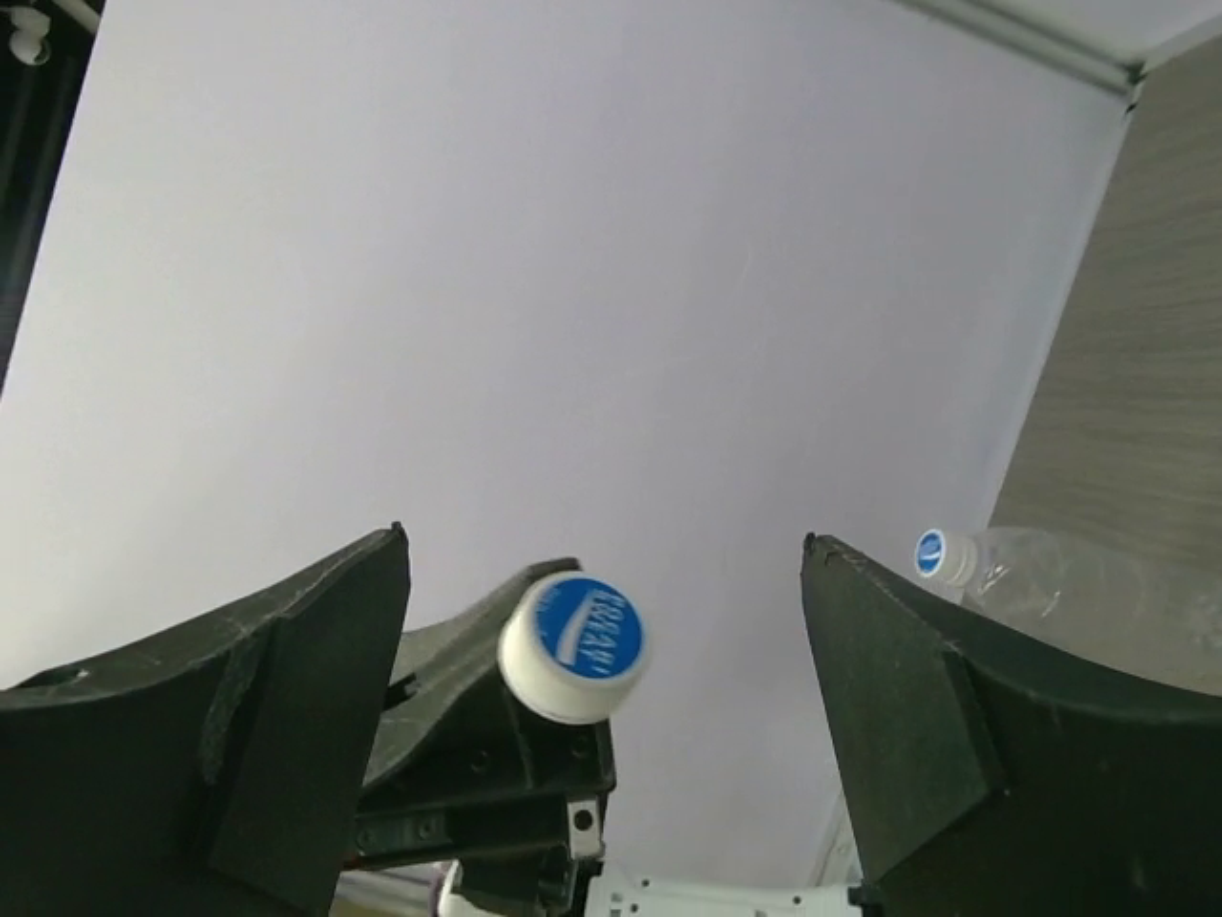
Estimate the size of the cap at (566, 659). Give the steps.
Physical span ≈ 3.3 cm
Endpoints: (533, 711), (614, 586)
Span in the image = sqrt((614 - 533)^2 + (711 - 586)^2) = 149 px
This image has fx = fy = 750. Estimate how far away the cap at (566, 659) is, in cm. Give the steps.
Depth = focal length * physical span / span in the image = 750 * 3.3 / 149 = 16.6 cm
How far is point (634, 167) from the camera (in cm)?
72.0
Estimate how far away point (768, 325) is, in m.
0.754
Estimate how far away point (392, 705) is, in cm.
21.3
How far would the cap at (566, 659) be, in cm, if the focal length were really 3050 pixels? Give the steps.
Depth = focal length * physical span / span in the image = 3050 * 3.3 / 149 = 67.6 cm
